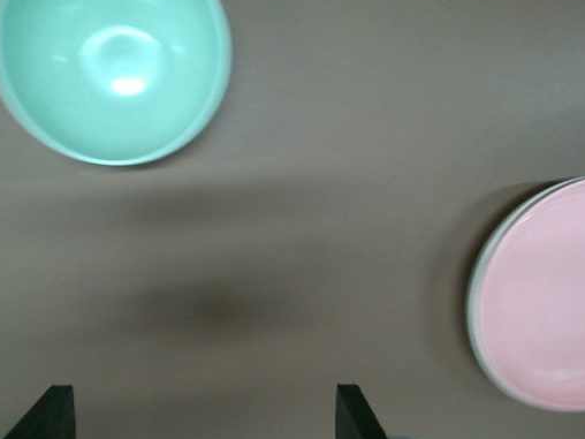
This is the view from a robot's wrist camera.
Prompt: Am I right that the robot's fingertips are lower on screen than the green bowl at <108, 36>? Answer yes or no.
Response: Yes.

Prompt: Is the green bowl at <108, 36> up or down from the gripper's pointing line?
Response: In gripper coordinates, the vertical direction toward the green bowl at <108, 36> is up.

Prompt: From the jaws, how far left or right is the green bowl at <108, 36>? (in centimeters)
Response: Relative to the jaws, the side-to-side position of the green bowl at <108, 36> is 7.4 cm left.

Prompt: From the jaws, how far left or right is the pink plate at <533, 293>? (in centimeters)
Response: Relative to the jaws, the side-to-side position of the pink plate at <533, 293> is 26.0 cm right.

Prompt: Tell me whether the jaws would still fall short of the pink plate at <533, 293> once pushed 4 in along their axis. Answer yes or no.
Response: Yes

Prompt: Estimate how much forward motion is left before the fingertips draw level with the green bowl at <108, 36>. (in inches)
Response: To be level with the green bowl at <108, 36>, the gripper must still advance 5.9 in.

